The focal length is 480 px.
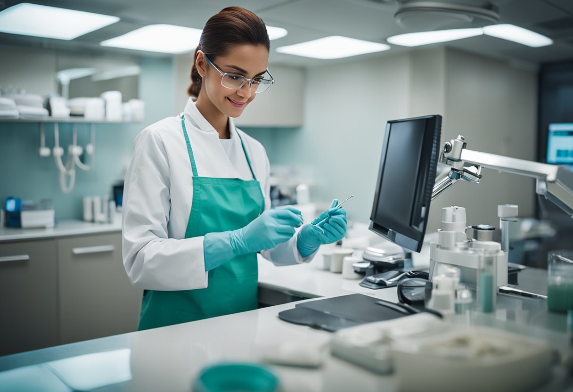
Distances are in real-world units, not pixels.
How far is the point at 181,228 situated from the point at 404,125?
0.75 meters

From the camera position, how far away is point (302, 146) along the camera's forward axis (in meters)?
4.75

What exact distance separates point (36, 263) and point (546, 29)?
3.62 metres

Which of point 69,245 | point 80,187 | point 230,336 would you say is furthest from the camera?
point 80,187

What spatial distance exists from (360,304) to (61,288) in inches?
93.7

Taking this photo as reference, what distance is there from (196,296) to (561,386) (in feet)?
3.32

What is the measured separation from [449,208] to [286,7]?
5.67ft

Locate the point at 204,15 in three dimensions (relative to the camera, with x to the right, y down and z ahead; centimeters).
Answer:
(-46, -101, 271)

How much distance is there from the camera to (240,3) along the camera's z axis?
2543 millimetres

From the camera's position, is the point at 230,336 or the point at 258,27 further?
the point at 258,27

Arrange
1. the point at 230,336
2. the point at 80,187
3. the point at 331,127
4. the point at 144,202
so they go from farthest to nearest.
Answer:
1. the point at 331,127
2. the point at 80,187
3. the point at 144,202
4. the point at 230,336

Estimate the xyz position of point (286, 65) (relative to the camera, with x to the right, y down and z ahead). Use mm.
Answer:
(-2, -1209, 4457)

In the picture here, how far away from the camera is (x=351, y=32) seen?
3164 mm

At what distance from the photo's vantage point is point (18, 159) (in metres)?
3.40

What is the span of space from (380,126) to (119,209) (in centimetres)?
221

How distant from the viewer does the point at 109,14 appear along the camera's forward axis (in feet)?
8.71

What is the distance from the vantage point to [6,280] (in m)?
2.82

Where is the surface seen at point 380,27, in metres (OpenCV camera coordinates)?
(0.60, -1.06, 3.05)

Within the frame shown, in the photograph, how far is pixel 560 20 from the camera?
3.02 meters

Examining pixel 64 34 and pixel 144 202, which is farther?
pixel 64 34

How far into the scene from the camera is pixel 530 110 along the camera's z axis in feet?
15.4

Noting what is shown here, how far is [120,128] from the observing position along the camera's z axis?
381cm
